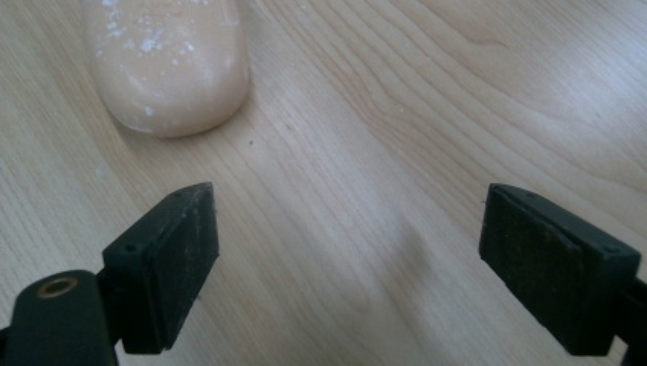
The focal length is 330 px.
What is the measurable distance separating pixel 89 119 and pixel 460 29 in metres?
0.170

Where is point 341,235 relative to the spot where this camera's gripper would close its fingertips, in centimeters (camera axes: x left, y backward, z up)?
(0.2, -1.3, -1.1)

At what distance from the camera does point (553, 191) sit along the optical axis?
137mm

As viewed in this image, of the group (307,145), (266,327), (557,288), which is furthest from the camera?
(307,145)

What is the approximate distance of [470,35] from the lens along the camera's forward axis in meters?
0.159

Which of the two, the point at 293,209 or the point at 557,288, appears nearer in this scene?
the point at 557,288

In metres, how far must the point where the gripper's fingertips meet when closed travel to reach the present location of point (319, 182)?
0.023

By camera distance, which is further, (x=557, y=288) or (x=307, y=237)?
(x=307, y=237)

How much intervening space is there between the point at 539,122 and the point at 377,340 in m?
0.117

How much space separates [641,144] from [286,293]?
6.64 inches

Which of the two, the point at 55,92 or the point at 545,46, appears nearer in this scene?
the point at 55,92

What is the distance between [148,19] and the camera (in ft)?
0.377

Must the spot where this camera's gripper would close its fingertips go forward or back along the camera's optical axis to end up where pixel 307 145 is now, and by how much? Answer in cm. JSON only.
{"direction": "forward", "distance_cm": 2.3}

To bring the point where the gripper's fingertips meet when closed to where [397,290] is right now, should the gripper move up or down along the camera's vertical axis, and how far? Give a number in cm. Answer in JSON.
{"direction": "down", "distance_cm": 3.1}

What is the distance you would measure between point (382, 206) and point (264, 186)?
46 mm

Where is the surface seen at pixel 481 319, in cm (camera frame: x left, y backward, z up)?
(-5.8, -12.0, -4.9)

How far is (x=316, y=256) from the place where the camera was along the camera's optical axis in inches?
4.81

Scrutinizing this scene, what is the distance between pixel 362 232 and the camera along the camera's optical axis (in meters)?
0.126

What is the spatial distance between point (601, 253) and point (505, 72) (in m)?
0.118

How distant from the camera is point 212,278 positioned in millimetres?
117

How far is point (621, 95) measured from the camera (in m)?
0.155

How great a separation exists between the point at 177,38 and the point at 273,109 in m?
0.043

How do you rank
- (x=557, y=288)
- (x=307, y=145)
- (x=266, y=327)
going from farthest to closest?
(x=307, y=145)
(x=266, y=327)
(x=557, y=288)

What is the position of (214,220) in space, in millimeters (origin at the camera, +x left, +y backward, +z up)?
(31, -95, -11)

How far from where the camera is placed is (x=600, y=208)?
0.136 meters

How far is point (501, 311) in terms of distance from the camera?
12.1 centimetres

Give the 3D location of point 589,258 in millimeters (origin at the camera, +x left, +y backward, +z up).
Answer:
(-52, -63, -14)
